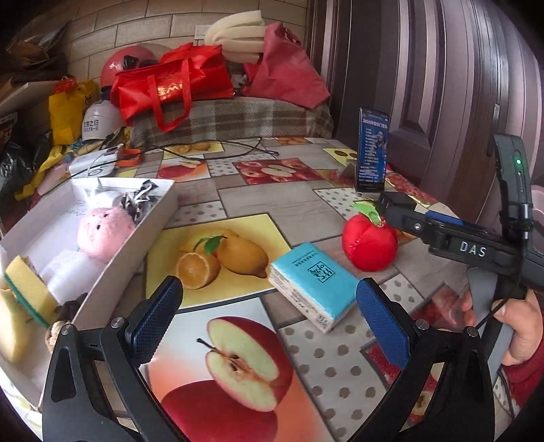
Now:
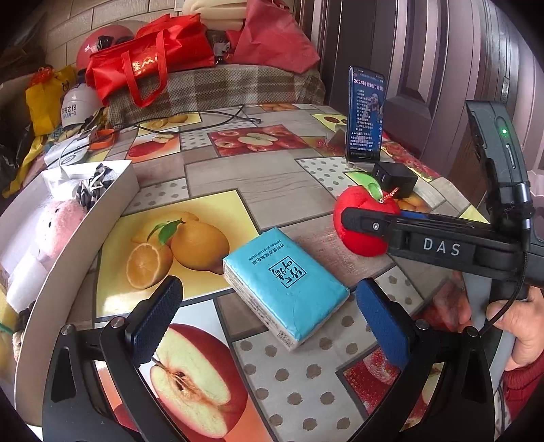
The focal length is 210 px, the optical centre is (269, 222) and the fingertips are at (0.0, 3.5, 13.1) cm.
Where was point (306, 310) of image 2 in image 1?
[338, 298]
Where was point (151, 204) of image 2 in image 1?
[192, 220]
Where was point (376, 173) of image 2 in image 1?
[381, 201]
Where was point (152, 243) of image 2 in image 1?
[198, 253]
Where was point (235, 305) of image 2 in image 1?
[279, 300]
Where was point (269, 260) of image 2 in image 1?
[307, 264]
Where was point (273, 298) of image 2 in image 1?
[313, 290]
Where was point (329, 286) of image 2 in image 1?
[351, 282]
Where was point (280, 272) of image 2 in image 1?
[316, 272]
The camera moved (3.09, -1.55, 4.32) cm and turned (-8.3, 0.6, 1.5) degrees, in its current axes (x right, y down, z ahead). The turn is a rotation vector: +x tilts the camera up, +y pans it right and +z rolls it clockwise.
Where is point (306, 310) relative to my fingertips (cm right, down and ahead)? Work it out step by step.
Same point in image 1: (338, 298)
Lens distortion: small
With the camera's turn undone = (338, 298) rotated by (8.3, -0.6, -1.5) degrees = (334, 263)
Disparity in y = 263 − 310 = -47 px
Pixels from centre = 263 − 222 = 41 px
Depth = (focal length × move down − pixels from centre × move ahead) ÷ disparity = (210 × (-1.55) − 41 × 4.32) ÷ (-47) = (-325.5 − 177.12) ÷ (-47) = -502.62 ÷ (-47) = 10.7 cm
Right of the camera ≈ 2.0 cm
Down from the camera ≈ 4.8 cm
Offset = (right, down, depth) − fingertips = (2.0, 4.8, 10.7) − (0.0, 3.5, 13.1) = (2.0, 1.3, -2.4) cm
Between the fingers? maybe
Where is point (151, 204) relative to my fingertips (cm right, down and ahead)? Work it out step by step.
Same point in image 1: (192, 220)
Lens distortion: too large to triangulate
Depth by eye ≈ 20.8 cm
Right of the camera ≈ -13.1 cm
Down from the camera ≈ -2.1 cm
Offset = (right, down, depth) − fingertips = (-13.1, -2.1, 20.8) − (0.0, 3.5, 13.1) = (-13.1, -5.6, 7.7) cm
Between the fingers? no
